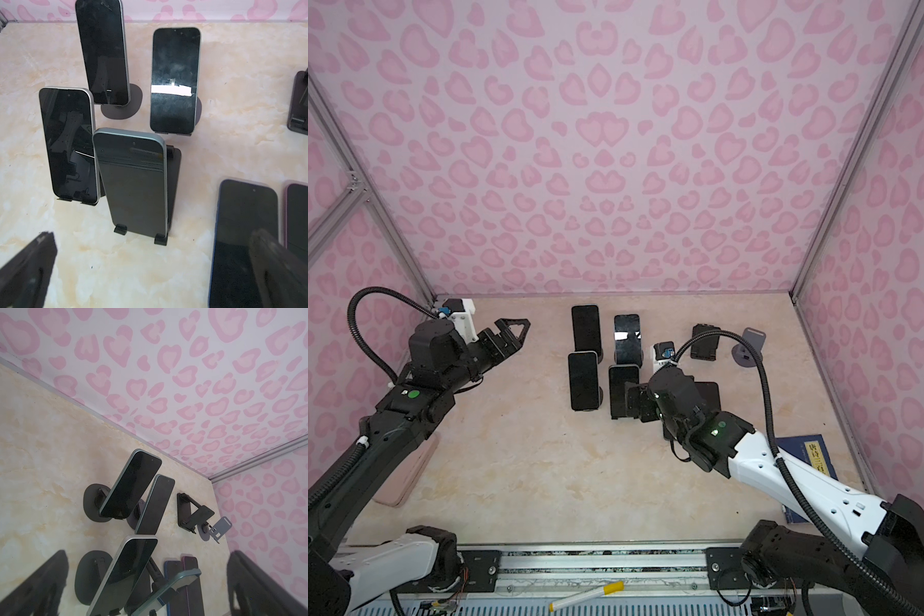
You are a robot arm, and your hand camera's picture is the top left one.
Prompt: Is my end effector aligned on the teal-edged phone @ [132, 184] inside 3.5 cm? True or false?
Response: False

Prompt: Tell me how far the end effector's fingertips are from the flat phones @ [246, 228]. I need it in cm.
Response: 21 cm

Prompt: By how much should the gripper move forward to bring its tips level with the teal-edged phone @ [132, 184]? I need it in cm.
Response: 10 cm

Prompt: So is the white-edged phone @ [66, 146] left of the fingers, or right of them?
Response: Left

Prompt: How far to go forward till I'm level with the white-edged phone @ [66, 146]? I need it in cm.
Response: 16 cm

